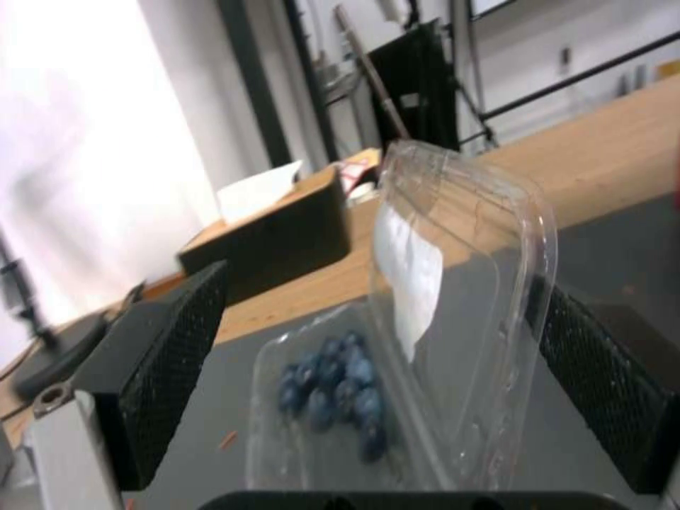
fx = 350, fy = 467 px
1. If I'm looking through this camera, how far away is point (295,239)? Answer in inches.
17.4 inches from the camera.
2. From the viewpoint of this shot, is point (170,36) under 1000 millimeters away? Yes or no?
yes
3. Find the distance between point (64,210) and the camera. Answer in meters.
It's roughly 0.633 meters from the lens.
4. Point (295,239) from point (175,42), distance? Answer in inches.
13.8 inches
